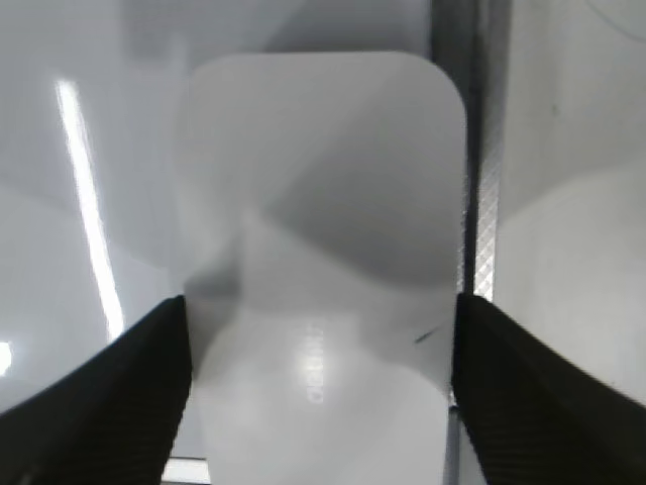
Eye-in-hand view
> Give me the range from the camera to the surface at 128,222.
144 mm.
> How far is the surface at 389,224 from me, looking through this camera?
101 mm.
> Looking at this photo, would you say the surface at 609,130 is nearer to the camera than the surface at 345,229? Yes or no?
No.
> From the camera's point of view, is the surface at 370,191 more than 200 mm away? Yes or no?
No.
